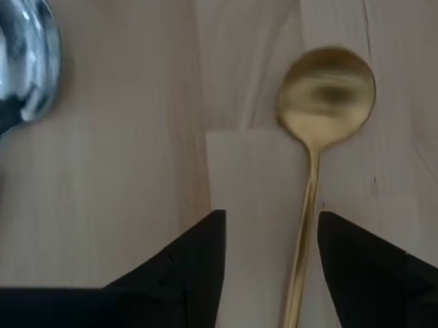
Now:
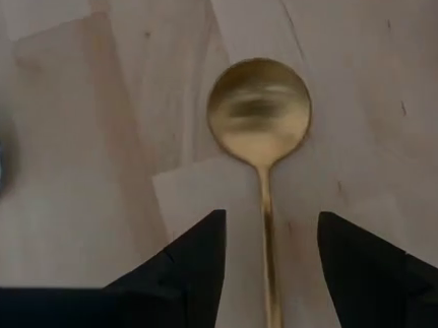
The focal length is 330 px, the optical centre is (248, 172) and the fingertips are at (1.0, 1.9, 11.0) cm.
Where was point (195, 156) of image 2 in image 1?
[252, 123]
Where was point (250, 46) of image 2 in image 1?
[326, 31]
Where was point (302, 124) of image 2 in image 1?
[361, 117]
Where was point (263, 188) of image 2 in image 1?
[312, 168]
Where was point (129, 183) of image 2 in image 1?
[182, 134]
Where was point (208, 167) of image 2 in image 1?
[262, 136]
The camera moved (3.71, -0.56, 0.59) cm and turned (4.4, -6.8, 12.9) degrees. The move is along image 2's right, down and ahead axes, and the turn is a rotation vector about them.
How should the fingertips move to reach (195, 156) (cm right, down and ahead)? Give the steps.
Same point in image 1: (252, 123)
Lens distortion: small
Without the rotation = (252, 123) rotated by (-4.4, 6.8, -12.9) degrees = (283, 144)
Parallax in x = 283 - 195 = 88 px
Pixels from centre = 283 - 248 = 35 px
Depth = (focal length · move right - pixels from centre · move ahead) / parallax = (330 · 3.71 - 35 · 0.59) / 88 = (1224.3 - 20.65) / 88 = 1203.65 / 88 = 13.7 cm
Right of the camera = (x - centre x) · depth / focal length = (195 - 248) · 13.7 / 330 = -2.2 cm
Down from the camera = (y - centre y) · depth / focal length = (156 - 172) · 13.7 / 330 = -0.7 cm
Offset = (right, down, depth) - fingertips = (-2.2, -0.7, 13.7) - (1.0, 1.9, 11.0) = (-3.2, -2.6, 2.7) cm
If I closed now, would that point be between the fingertips? no
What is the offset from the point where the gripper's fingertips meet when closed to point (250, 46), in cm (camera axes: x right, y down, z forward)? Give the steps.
Same point in image 1: (326, 31)
Lens distortion: small
Without the rotation = (326, 31) rotated by (-4.4, 6.8, -12.9) degrees = (334, 38)
Parallax in x = 334 - 250 = 84 px
Pixels from centre = 334 - 248 = 86 px
Depth = (focal length · move right - pixels from centre · move ahead) / parallax = (330 · 3.71 - 86 · 0.59) / 84 = (1224.3 - 50.74) / 84 = 1173.56 / 84 = 14.0 cm
Right of the camera = (x - centre x) · depth / focal length = (250 - 248) · 14.0 / 330 = 0.1 cm
Down from the camera = (y - centre y) · depth / focal length = (46 - 172) · 14.0 / 330 = -5.3 cm
Offset = (right, down, depth) - fingertips = (0.1, -5.3, 14.0) - (1.0, 1.9, 11.0) = (-0.9, -7.2, 3.0) cm
If I closed now, would that point be between the fingertips? no
